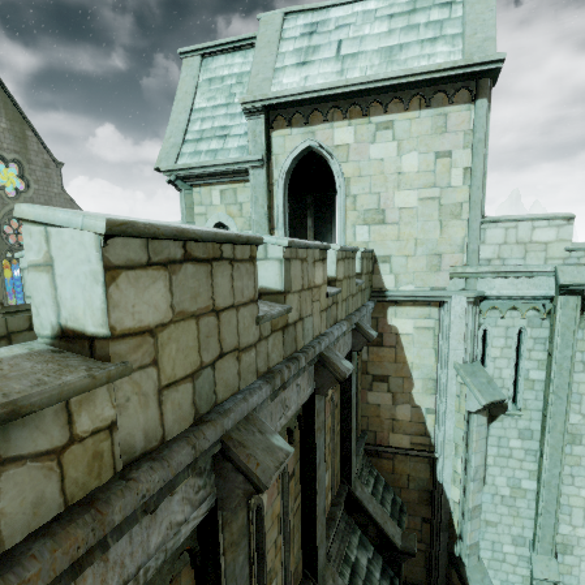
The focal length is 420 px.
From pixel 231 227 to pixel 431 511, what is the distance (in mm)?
11098

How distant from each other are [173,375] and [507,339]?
11331 millimetres

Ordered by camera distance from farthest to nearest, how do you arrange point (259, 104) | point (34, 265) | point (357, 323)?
point (259, 104), point (357, 323), point (34, 265)

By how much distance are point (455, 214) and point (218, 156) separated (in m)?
7.33

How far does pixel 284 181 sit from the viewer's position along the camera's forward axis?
1340 cm

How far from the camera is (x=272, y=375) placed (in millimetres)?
4341

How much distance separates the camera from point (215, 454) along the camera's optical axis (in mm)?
3319

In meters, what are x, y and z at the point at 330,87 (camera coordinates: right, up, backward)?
(1.00, 5.44, -11.97)

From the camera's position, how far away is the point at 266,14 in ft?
45.3

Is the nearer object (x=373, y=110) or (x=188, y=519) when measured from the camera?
(x=188, y=519)

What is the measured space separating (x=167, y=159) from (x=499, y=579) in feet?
55.0

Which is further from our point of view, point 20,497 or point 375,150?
point 375,150

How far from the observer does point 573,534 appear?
11.4 metres

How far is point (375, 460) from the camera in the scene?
42.7ft

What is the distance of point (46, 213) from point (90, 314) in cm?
61

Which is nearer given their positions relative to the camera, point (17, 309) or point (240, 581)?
point (240, 581)

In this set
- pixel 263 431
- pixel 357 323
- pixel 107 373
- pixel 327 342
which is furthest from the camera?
pixel 357 323

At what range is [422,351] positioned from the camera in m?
12.4

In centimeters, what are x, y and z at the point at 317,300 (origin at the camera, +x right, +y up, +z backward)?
(38, -15, -657)

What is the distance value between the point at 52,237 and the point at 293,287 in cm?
335

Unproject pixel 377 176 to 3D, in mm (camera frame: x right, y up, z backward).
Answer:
(2404, 3243, -12431)

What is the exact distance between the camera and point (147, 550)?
2.49m

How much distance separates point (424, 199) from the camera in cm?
1208
